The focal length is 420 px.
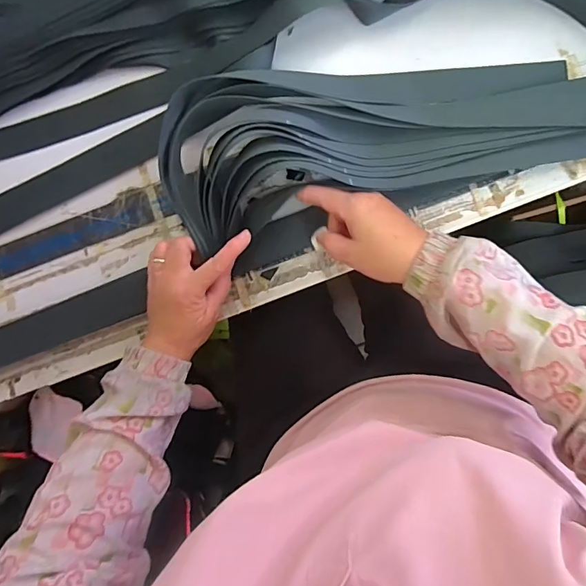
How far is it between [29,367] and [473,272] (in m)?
0.499

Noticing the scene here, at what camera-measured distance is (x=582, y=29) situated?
1.319 feet

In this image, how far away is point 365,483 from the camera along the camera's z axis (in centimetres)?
29.8

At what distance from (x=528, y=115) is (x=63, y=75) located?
52.4cm

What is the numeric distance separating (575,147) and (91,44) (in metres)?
0.546

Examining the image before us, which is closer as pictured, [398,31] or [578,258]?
[398,31]

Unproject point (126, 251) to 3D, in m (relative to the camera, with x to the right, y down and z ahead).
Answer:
(-0.188, -0.052, 0.509)

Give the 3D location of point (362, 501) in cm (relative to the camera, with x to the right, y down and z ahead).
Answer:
(4.7, 13.1, 28.2)

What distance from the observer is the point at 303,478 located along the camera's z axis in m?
0.333

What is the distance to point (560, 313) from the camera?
299 mm

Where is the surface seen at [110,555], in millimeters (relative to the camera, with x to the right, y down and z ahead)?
(-145, 210, 392)

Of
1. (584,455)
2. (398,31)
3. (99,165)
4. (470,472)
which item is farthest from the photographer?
(99,165)

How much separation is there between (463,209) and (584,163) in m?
0.142

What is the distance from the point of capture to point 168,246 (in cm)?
43.5

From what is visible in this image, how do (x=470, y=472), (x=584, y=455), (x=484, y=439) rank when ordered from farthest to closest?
1. (x=484, y=439)
2. (x=584, y=455)
3. (x=470, y=472)

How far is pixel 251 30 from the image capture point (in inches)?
17.83

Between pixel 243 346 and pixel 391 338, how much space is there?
0.204 meters

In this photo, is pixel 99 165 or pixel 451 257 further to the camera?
pixel 99 165

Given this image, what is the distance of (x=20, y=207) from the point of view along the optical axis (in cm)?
52.0

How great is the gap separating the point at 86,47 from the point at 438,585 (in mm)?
571

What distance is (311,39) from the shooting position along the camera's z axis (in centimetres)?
45.2

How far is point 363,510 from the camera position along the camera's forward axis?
27.5cm

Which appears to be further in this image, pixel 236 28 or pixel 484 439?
pixel 236 28
